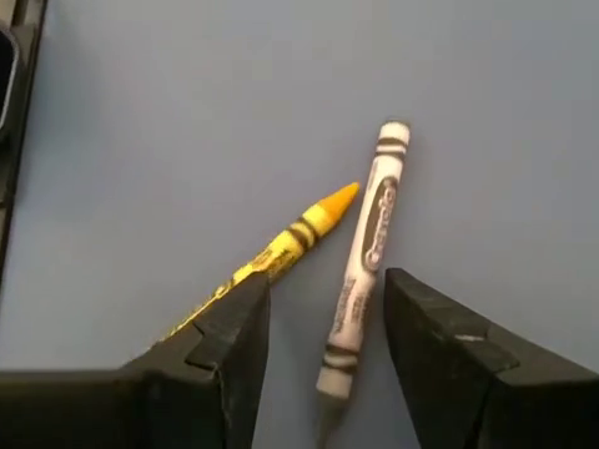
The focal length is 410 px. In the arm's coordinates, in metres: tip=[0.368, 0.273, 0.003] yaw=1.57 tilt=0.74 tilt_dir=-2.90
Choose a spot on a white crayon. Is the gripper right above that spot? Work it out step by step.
White crayon: pixel (340, 361)
Spot straight below the gripper: (330, 293)
Gap right in the picture ≈ 0.002 m
Gap up in the picture ≈ -0.018 m
Picture right, in the arm's axes = (cos(yaw), sin(yaw)) = (cos(1.57), sin(1.57)) = (0.001, 1.000)
Picture up, in the arm's axes = (-sin(yaw), cos(yaw)) = (-1.000, 0.001)
Move = gap right · picture right + gap up · picture up = 0.002 · (0.001, 1.000) + (-0.018) · (-1.000, 0.001) = (0.018, 0.002) m
Goal = tip + move = (0.368, 0.273) + (0.018, 0.002) = (0.386, 0.275) m
Length of the move = √(0.018² + 0.002²) = 0.018 m
Lined up (within 0.02 m)? 0.018 < 0.02, so yes
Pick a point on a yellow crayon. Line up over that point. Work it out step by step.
Yellow crayon: pixel (293, 242)
Spot straight below the gripper: (330, 293)
Gap right in the picture ≈ -0.009 m
Gap up in the picture ≈ 0.013 m
Picture right, in the arm's axes = (cos(yaw), sin(yaw)) = (cos(1.57), sin(1.57)) = (0.001, 1.000)
Picture up, in the arm's axes = (-sin(yaw), cos(yaw)) = (-1.000, 0.001)
Move = gap right · picture right + gap up · picture up = -0.009 · (0.001, 1.000) + 0.013 · (-1.000, 0.001) = (-0.013, -0.009) m
Goal = tip + move = (0.368, 0.273) + (-0.013, -0.009) = (0.355, 0.264) m
Length of the move = √((-0.013)² + (-0.009)²) = 0.016 m
Lined up already (within 0.02 m)? 0.016 < 0.02, so yes
